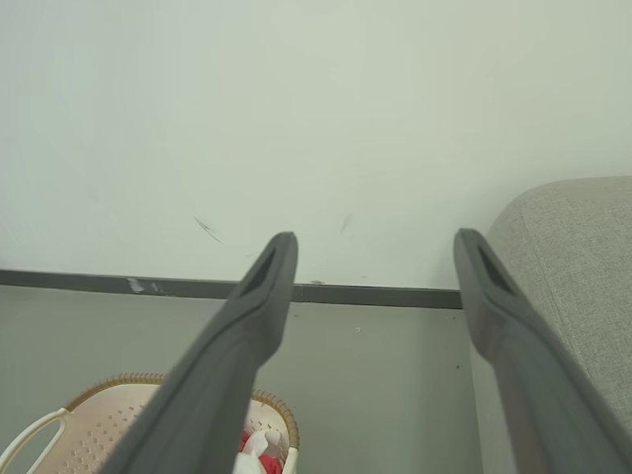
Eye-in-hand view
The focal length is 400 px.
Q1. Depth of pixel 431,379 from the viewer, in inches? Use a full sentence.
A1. Pixel 431,379 has a depth from the camera of 23.7 in.

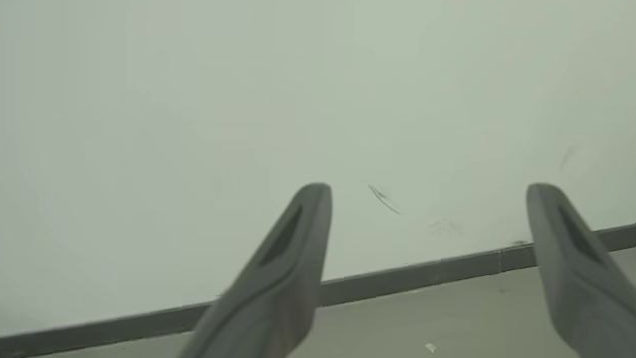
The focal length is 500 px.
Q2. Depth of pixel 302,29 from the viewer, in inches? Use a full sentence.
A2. Pixel 302,29 has a depth from the camera of 21.2 in.

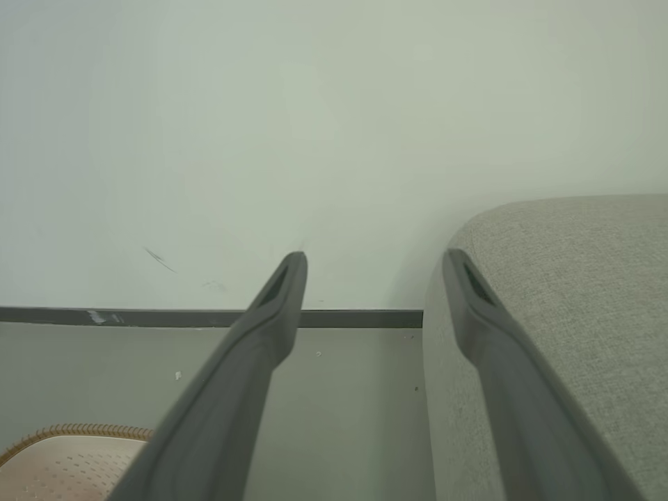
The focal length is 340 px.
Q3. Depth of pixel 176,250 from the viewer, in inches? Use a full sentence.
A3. Pixel 176,250 has a depth from the camera of 23.5 in.

